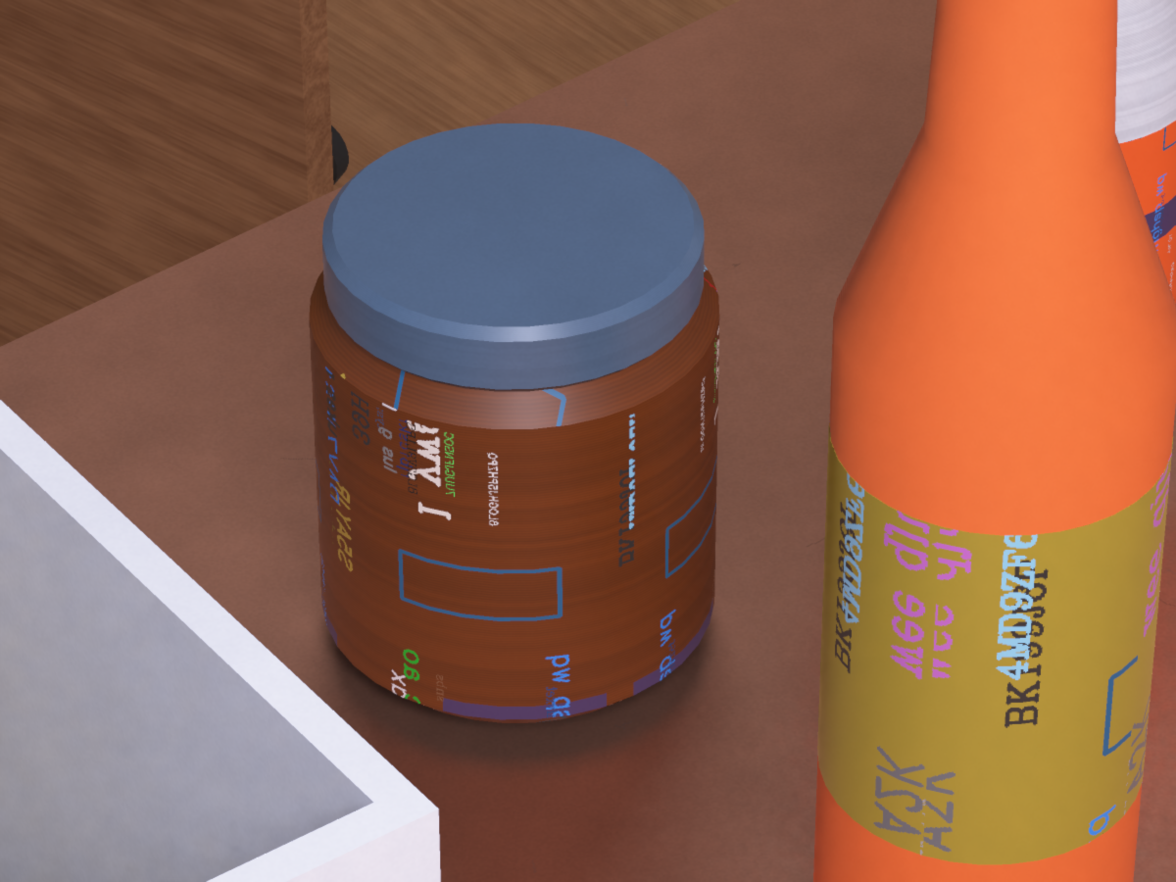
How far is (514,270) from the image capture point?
90.8 cm

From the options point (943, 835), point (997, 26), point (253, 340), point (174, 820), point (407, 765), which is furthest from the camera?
point (253, 340)

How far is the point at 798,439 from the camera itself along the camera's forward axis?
1.028 m

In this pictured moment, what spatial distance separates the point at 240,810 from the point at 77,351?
0.428 meters

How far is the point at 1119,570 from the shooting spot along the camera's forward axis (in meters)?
0.828

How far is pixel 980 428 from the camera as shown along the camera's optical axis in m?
0.802

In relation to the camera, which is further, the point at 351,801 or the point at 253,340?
the point at 253,340

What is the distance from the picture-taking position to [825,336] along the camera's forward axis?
1.058m

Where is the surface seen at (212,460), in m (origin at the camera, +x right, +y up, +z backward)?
(-0.080, -0.004, -1.023)

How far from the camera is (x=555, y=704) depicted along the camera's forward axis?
0.943 m

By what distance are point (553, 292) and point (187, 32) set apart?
820 millimetres

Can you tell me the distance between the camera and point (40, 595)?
0.667 m

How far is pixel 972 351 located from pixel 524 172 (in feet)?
0.530

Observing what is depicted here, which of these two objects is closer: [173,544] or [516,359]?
[516,359]

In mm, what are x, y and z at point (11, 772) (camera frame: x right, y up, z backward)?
(-85, -49, -702)

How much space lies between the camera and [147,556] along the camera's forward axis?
0.641 metres

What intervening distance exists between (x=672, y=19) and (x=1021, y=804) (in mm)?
2044
